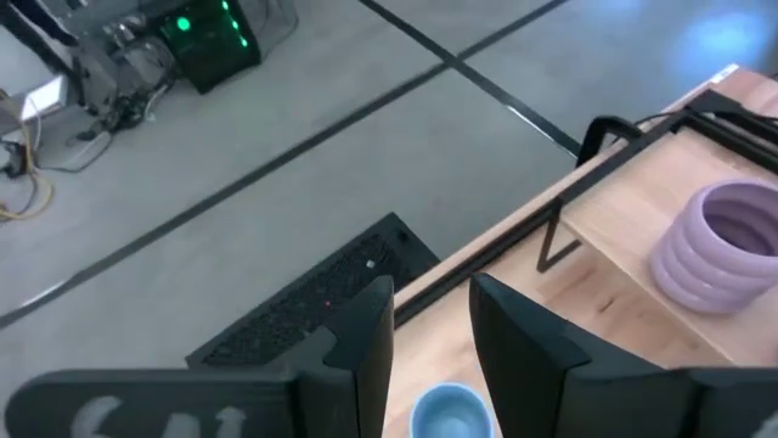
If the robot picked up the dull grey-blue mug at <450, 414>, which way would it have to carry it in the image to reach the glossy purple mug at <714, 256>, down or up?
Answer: up
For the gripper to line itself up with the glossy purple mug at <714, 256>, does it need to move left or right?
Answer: right
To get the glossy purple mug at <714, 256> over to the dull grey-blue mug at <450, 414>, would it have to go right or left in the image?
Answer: left
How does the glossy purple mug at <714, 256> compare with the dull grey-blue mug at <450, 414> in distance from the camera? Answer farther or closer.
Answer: closer
